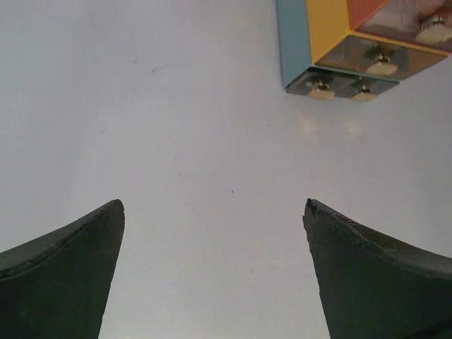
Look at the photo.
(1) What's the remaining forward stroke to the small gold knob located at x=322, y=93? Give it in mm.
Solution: Something like 296 mm.
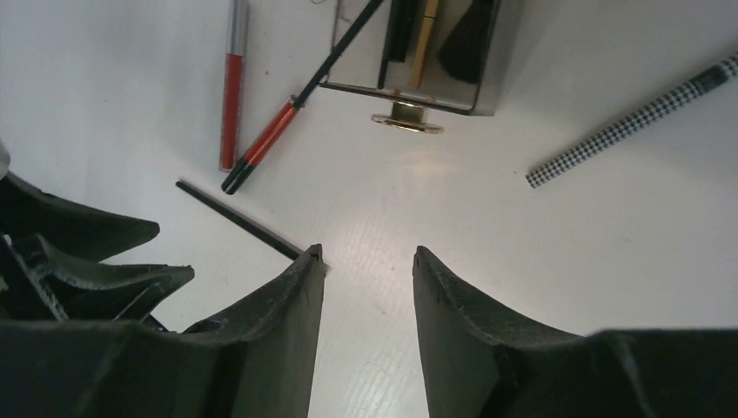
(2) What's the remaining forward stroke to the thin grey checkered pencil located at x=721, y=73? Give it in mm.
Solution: Something like 72 mm.
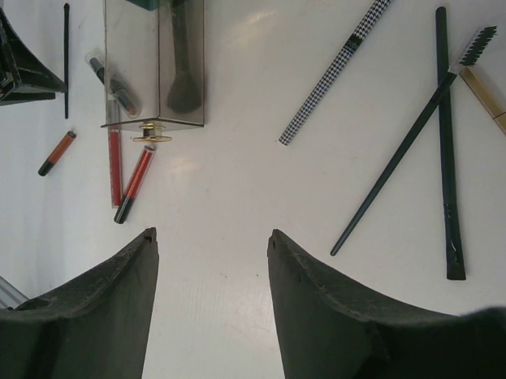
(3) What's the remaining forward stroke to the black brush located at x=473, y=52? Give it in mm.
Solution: Something like 113 mm.
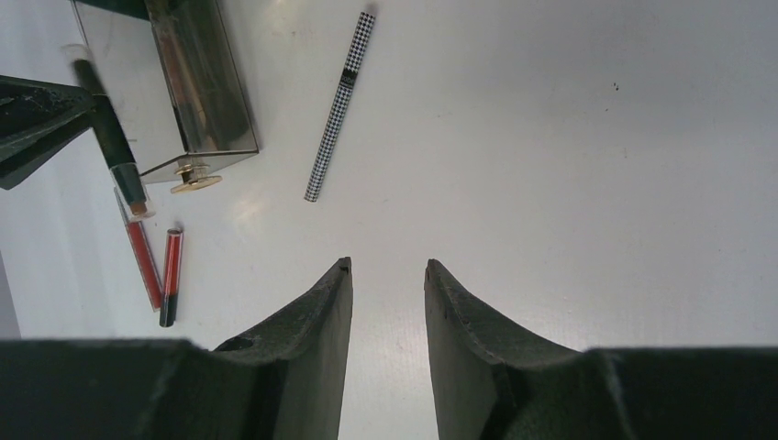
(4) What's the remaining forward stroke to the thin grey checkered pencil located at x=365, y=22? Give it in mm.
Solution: Something like 168 mm.
